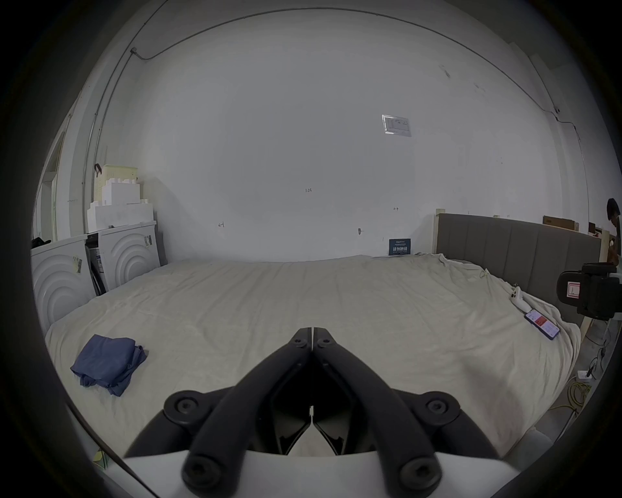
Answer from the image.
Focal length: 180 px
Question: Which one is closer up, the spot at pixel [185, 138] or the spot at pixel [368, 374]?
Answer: The spot at pixel [368, 374].

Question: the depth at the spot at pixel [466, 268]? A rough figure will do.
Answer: 0.73 m.

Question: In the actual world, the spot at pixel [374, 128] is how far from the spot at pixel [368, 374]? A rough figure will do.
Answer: 1.41 m.

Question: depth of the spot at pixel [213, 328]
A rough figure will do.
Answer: 0.45 m.

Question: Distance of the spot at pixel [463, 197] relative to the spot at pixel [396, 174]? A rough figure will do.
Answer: 0.66 m.

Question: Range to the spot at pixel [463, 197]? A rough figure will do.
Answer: 1.14 m.

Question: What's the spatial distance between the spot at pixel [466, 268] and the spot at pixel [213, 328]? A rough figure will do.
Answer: 1.13 m.

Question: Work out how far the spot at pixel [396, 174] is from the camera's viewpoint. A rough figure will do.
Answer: 1.13 m.

